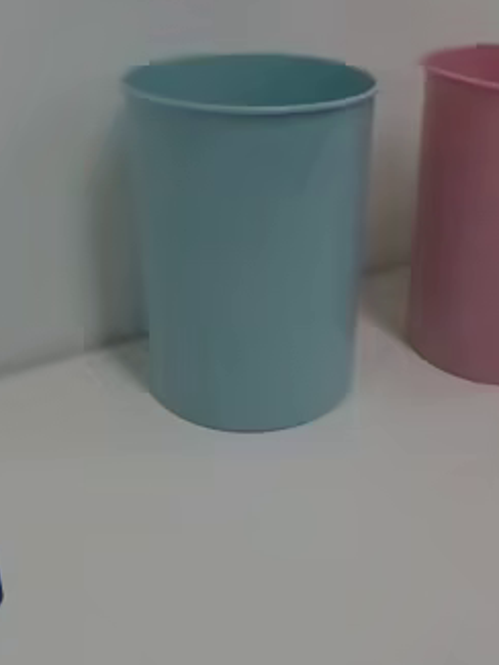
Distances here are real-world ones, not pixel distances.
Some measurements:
Measured point to point, the spot at pixel (123, 86) and the spot at pixel (236, 279) are 132 millimetres apart.
As far as I can tell, the spot at pixel (135, 123) is 482 millimetres from the camera.
The range from the camera to the spot at pixel (236, 279) is 494 millimetres.
Seen from the camera, the spot at pixel (150, 107) lies at a depth of 462 millimetres.
The vector from the spot at pixel (150, 107) to the spot at pixel (358, 498) has a length of 263 millimetres.
The spot at pixel (123, 86) lies at roughly 483 millimetres from the camera.
The distance from the camera to the spot at pixel (358, 498) is 492 millimetres.
A string stretched from the spot at pixel (142, 236) to the spot at pixel (135, 123) would measure 76 millimetres.
